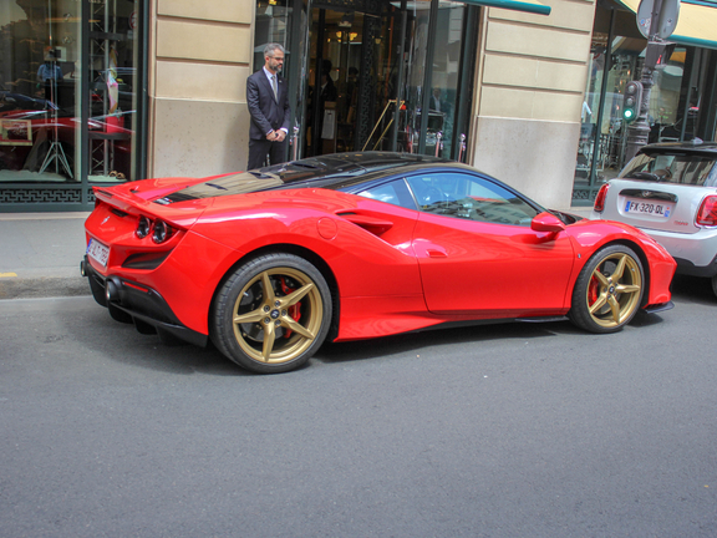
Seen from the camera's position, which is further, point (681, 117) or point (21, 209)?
point (681, 117)

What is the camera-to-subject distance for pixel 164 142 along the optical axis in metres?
9.18

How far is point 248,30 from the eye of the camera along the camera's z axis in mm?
9445

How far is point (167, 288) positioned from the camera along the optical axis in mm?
3917

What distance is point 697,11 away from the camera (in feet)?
45.1

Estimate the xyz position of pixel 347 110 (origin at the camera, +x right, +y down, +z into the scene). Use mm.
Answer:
(-183, -2741, 12487)

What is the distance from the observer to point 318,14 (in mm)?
12141

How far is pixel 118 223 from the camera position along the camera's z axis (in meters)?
4.34

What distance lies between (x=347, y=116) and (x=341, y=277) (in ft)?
28.1

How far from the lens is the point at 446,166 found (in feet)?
16.4

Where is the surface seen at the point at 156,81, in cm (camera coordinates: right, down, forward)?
(-252, -233, 903)

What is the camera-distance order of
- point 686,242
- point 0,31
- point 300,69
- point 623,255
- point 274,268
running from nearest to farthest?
point 274,268, point 623,255, point 686,242, point 0,31, point 300,69

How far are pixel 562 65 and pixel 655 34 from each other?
3597mm

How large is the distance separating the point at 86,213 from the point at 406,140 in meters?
5.15

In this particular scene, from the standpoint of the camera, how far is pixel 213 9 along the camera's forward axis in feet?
30.1

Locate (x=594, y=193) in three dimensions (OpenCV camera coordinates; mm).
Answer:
(4373, -1396, 13354)

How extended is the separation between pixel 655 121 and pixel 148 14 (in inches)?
408

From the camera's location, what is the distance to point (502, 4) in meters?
10.1

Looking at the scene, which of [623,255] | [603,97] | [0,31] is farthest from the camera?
[603,97]

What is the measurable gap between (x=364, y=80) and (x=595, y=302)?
290 inches

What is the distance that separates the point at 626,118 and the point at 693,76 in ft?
23.8

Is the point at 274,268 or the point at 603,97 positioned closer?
the point at 274,268

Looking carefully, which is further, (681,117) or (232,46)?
(681,117)
